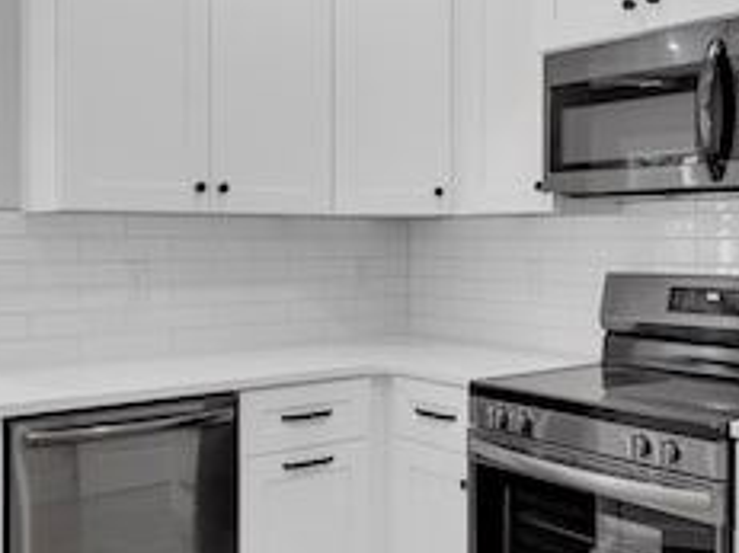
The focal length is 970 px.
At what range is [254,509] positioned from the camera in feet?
9.40

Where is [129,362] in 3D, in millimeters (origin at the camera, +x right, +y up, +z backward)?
(-777, -277, -3205)

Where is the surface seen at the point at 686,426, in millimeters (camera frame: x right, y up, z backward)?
(712, -334, -2152)

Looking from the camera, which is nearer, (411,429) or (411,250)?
(411,429)

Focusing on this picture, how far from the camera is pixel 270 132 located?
3.21 meters

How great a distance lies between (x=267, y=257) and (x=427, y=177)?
691mm

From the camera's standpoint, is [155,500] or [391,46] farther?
[391,46]

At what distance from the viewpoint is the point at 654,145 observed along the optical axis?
2.51m

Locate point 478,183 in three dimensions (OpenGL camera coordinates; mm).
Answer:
(372, 317, -3247)

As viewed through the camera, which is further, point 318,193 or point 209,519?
point 318,193

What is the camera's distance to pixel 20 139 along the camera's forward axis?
118 inches

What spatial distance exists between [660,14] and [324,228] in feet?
5.48

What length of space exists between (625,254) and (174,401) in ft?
4.82

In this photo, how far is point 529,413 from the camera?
2525mm

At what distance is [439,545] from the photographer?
294 centimetres

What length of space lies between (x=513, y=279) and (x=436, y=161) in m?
0.54

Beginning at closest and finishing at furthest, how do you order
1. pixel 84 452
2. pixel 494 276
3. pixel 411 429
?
pixel 84 452 < pixel 411 429 < pixel 494 276

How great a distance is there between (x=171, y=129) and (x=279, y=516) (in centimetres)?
122

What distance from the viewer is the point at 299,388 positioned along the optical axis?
116 inches

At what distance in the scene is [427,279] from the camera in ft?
12.9

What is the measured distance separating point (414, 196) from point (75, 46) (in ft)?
3.97

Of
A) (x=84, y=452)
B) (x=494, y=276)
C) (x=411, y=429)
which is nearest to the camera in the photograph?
(x=84, y=452)

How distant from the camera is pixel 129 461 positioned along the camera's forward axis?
2606mm
